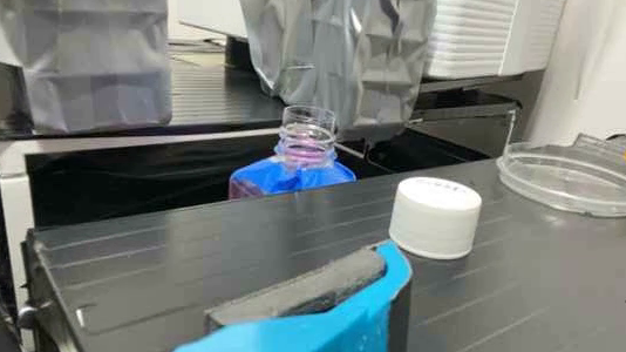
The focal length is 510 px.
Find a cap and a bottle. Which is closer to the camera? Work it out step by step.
Cap: at (435, 217), depth ≈ 22.3 cm
Bottle: at (298, 162), depth ≈ 30.9 cm
Compare the depths: 22.3 < 30.9
Answer: cap
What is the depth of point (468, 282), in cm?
21.4
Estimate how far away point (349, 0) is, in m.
0.396
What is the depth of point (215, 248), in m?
0.215
